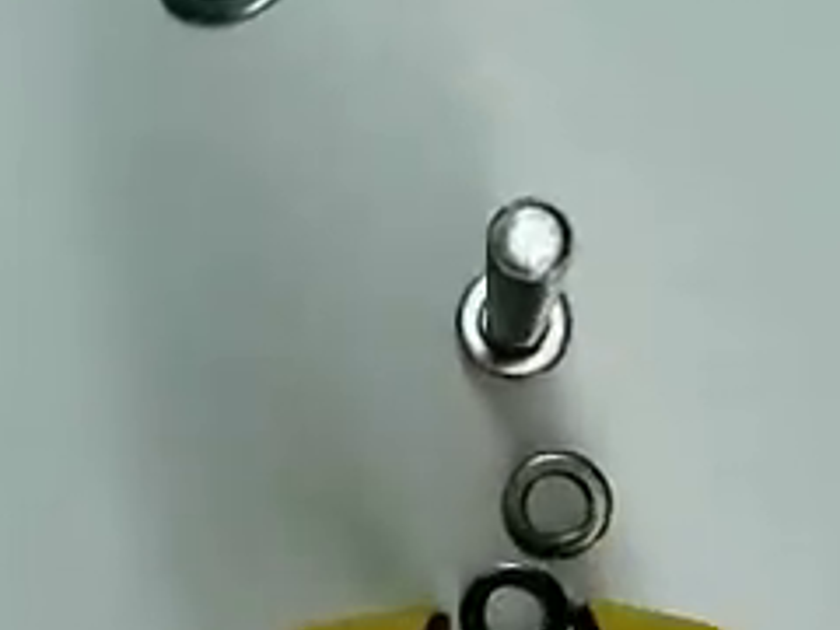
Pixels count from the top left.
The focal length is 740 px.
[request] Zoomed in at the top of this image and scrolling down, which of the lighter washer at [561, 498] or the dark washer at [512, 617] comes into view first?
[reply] The lighter washer.
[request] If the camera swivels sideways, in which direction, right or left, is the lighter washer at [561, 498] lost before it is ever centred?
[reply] Left.
